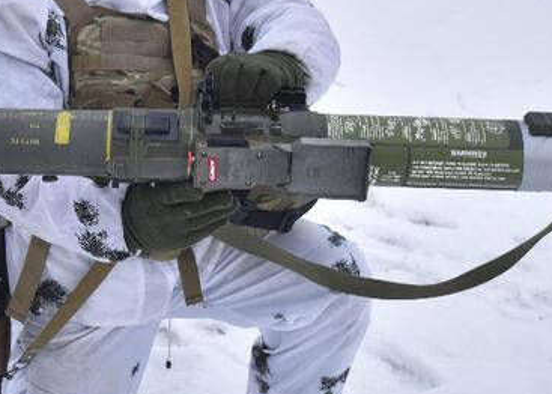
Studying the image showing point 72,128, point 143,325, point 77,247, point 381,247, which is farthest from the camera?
point 381,247

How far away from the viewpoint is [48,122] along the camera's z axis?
1577mm

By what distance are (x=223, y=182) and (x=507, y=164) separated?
27.9 inches

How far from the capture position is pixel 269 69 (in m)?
2.01

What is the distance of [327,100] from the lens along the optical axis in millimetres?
6026

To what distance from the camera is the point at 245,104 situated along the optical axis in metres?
2.02

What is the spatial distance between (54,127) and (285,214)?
1.01m

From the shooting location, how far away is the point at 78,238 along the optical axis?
1.99m

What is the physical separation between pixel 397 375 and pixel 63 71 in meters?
1.84

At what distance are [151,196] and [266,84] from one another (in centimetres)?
45

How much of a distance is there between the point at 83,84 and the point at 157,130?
28.3 inches

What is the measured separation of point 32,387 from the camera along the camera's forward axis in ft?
7.82

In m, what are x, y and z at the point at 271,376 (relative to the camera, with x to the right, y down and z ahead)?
(-0.02, 0.64, 2.63)

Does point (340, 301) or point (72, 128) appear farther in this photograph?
point (340, 301)

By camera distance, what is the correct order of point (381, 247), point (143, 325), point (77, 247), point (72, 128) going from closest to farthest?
1. point (72, 128)
2. point (77, 247)
3. point (143, 325)
4. point (381, 247)

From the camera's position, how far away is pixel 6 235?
7.75 ft

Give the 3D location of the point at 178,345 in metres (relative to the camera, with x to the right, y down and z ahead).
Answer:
(-0.42, 0.63, 3.09)

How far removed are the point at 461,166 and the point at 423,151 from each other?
0.38ft

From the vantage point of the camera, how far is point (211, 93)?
192 centimetres

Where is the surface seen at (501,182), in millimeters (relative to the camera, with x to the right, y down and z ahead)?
(545, -38, 1859)

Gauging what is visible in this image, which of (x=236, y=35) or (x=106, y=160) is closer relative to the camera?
(x=106, y=160)

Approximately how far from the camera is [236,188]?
5.49 feet

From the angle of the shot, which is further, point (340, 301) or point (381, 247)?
point (381, 247)
